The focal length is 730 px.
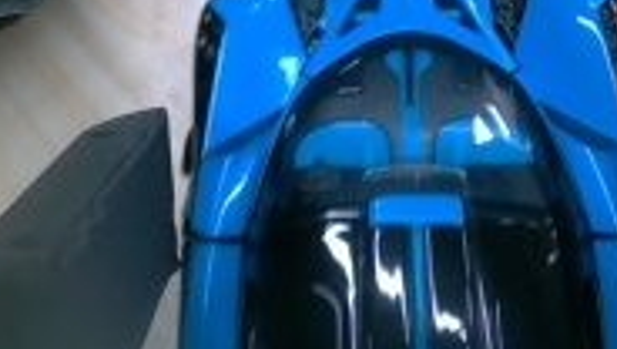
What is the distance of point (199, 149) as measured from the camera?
0.350 feet

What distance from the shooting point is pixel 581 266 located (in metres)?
0.093

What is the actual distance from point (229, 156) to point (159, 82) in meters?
0.043

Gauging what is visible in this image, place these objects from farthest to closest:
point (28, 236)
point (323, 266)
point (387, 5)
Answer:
point (387, 5) → point (323, 266) → point (28, 236)

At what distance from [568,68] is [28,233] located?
74 mm

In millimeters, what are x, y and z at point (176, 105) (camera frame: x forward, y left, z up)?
(138, 25, 13)

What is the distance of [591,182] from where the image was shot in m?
0.086

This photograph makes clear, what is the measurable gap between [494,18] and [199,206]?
5.3 centimetres

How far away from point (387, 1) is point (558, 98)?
0.099 ft

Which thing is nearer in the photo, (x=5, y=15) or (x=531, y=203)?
(x=531, y=203)

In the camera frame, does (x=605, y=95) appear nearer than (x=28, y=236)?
No

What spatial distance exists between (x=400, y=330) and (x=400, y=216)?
0.044 feet

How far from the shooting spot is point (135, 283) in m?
0.084

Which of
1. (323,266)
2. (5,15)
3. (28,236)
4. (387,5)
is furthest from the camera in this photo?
(5,15)

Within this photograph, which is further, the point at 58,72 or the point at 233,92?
the point at 58,72

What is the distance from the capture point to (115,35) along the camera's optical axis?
0.477 feet

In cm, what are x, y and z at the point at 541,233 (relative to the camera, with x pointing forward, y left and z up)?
(9.0, -2.9, -0.7)

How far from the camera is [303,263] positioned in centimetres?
9.2

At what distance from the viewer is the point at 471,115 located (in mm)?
102

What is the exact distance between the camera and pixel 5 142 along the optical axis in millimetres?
140

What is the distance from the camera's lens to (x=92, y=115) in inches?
5.49

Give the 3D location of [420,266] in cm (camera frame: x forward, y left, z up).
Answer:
(8.5, -1.3, -1.1)

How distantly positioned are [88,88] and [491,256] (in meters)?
0.089
